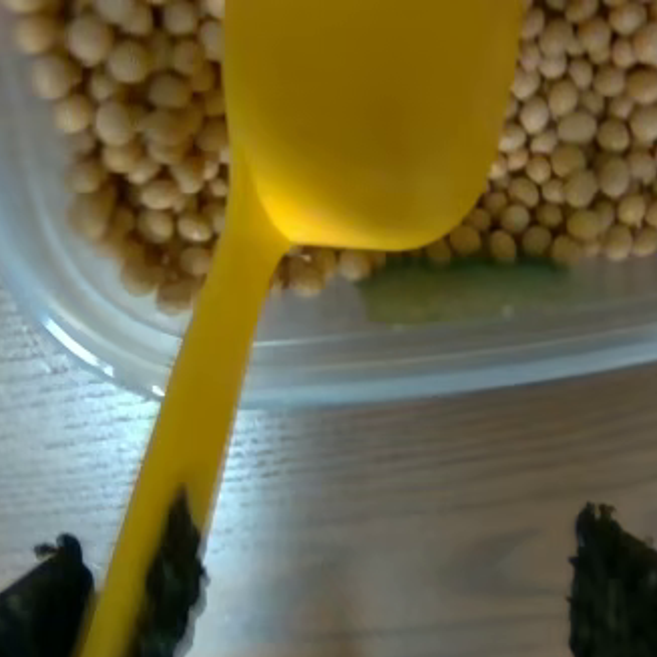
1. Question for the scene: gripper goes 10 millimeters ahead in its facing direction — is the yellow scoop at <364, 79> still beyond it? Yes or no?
Yes.
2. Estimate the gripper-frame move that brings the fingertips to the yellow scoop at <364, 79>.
7 millimeters right, 69 millimeters up, 23 millimeters forward.
